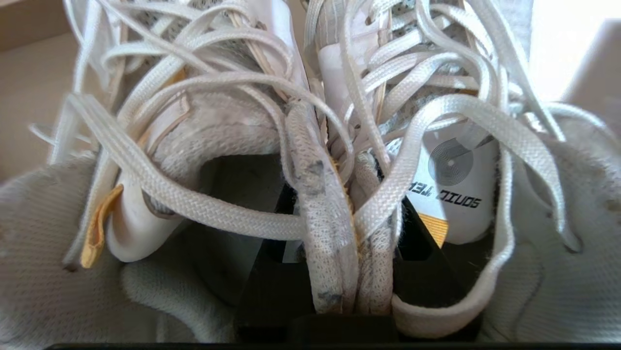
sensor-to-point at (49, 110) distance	403 mm
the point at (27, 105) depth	398 mm
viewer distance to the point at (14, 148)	414 mm
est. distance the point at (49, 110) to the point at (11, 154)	85 mm
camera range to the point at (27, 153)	417 mm
